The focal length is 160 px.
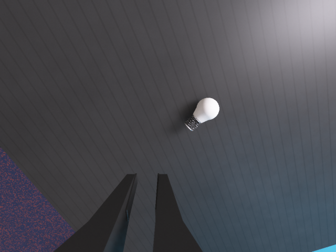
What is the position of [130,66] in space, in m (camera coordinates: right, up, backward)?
(-0.048, 0.077, -0.202)

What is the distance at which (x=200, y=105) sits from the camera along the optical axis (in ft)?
0.659

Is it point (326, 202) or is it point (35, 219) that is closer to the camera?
point (326, 202)

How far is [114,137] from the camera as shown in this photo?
23.3 centimetres

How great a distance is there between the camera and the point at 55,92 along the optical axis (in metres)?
0.208

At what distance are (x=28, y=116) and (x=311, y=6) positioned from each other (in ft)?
1.279

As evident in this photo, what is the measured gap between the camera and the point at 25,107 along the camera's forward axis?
0.213 m

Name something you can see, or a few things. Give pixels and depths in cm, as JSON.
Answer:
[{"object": "bulb", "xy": [203, 112], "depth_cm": 20.0}]

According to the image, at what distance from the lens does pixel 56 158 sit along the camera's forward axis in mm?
240

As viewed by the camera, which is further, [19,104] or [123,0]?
[19,104]

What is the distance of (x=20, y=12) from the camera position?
177 millimetres

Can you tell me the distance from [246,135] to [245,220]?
7.14 inches

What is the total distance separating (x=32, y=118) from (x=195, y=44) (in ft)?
0.797

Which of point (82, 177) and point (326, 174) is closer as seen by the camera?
point (82, 177)

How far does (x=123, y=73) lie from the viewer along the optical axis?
20.4cm

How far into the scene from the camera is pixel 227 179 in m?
0.269

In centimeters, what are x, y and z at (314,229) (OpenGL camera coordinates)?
(30.1, -21.1, -32.1)

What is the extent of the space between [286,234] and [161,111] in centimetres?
36.4
